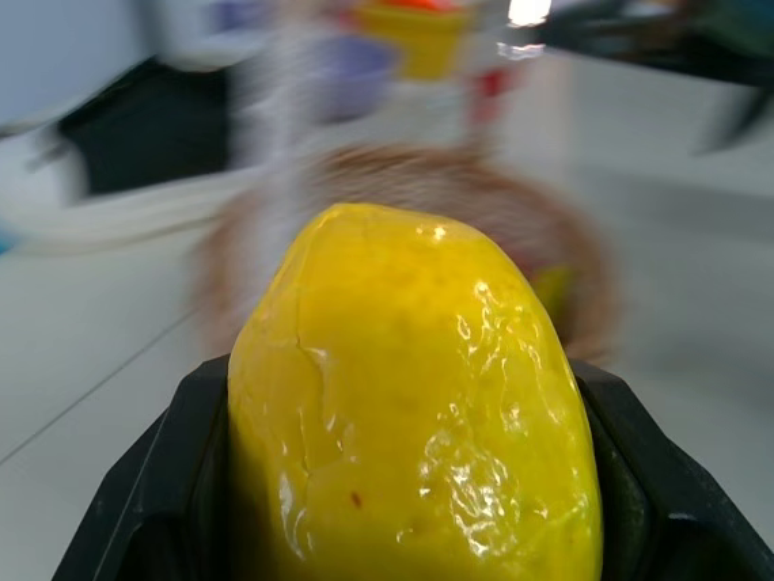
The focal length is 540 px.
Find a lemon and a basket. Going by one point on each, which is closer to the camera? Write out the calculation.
Lemon: pixel (416, 489), depth: about 5.7 cm
Basket: pixel (440, 182), depth: about 31.5 cm
Depths: 5.7 < 31.5
Closer to the camera: lemon
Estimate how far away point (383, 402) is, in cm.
6.1
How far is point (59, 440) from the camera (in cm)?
29.7
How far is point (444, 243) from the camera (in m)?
0.074
